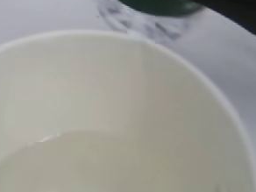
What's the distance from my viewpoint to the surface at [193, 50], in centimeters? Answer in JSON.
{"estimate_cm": 33.8}
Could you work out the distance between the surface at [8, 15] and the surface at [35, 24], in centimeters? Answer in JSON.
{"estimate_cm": 2.8}
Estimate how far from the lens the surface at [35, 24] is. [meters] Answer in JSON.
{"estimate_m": 0.355}
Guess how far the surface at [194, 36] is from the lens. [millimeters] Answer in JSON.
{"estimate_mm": 352}
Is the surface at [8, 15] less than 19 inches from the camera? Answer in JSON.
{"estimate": true}
